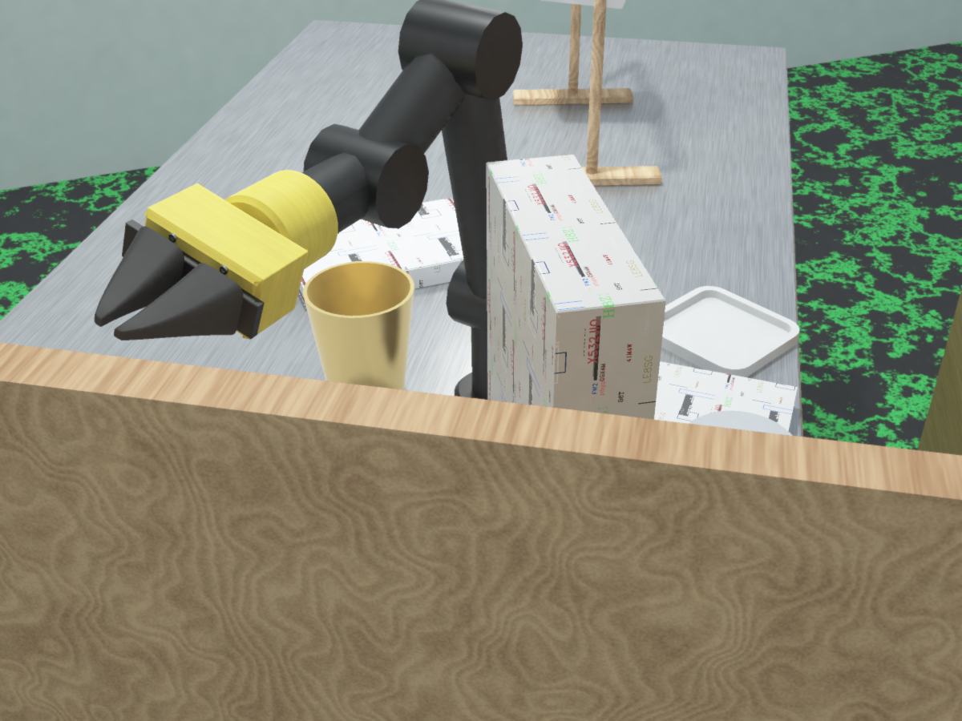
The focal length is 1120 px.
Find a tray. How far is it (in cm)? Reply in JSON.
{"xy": [725, 332], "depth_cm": 103.7}
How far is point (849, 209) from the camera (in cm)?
306.2
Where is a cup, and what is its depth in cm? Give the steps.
Pixel: (365, 336)
Endpoints: (309, 318), (410, 327)
Apparent size = √((410 − 309)² + (327 − 318)²) = 101 px
Physical size ≈ 8.0 cm
Distance from the camera = focal length × physical size ÷ apparent size = 1120 × 8.0 ÷ 101 = 88.7 cm
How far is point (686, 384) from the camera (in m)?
0.94
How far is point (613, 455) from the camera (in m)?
0.32
